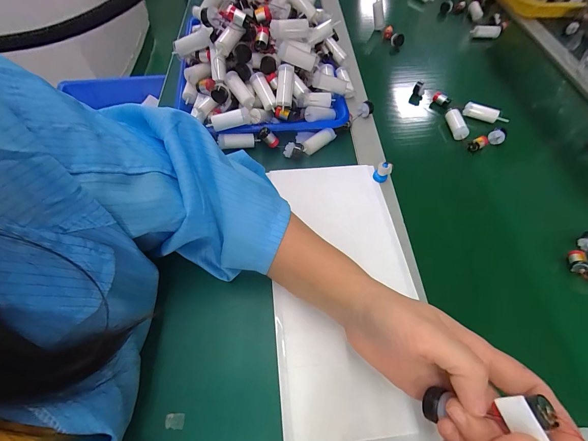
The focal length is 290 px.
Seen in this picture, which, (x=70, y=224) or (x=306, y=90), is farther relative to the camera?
(x=306, y=90)

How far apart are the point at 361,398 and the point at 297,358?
6.4cm

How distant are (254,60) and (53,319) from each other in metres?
0.366

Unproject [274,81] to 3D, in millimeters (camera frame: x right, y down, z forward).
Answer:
(-26, -190, 402)

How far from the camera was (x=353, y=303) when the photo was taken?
217 millimetres

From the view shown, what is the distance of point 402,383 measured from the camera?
218 mm

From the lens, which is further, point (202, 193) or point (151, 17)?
point (151, 17)

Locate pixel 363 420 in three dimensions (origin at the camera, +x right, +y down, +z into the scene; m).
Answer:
(0.059, 0.169, 0.249)

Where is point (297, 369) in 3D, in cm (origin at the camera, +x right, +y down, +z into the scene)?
(0.3, 13.6, 27.0)

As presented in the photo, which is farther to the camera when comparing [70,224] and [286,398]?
[286,398]

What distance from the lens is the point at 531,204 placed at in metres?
0.706

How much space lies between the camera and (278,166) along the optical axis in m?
0.397

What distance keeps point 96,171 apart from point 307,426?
260 mm

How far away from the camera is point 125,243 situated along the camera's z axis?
22.0 centimetres

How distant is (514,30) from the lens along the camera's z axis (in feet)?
2.224

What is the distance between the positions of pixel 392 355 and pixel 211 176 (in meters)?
0.201

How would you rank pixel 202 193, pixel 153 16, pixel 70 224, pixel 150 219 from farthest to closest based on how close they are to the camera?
pixel 153 16
pixel 202 193
pixel 150 219
pixel 70 224

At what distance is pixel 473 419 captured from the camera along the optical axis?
6.48 inches

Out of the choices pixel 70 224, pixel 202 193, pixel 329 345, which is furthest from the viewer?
pixel 329 345

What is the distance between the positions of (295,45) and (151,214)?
296 mm

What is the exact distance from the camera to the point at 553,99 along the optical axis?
603 millimetres

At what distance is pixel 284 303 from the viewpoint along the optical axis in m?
0.304

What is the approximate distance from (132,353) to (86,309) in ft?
0.221
